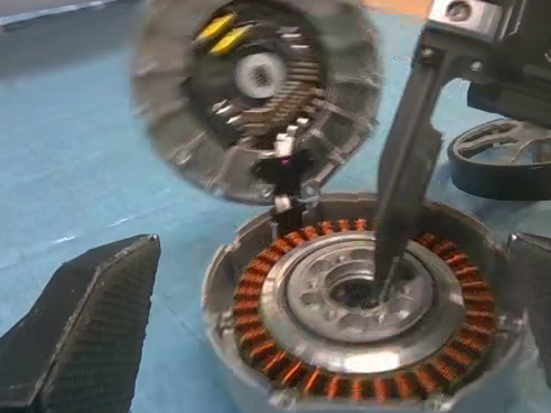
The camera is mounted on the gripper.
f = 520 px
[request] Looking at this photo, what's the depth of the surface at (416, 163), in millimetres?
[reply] 144 millimetres
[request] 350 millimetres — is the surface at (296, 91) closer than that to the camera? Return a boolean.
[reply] true
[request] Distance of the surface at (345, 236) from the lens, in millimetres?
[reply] 167 millimetres
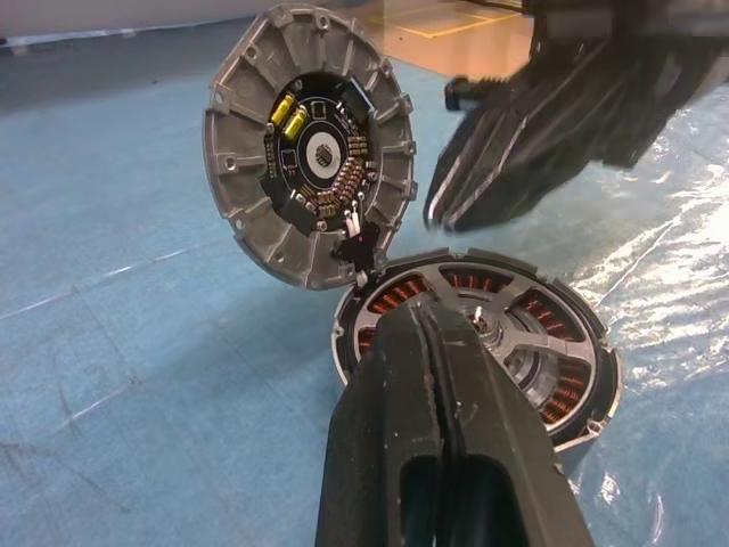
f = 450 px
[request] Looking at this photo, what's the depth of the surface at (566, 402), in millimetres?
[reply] 140 millimetres
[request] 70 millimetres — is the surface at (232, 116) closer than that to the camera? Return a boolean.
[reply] false
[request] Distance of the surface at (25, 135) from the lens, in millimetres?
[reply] 342 millimetres
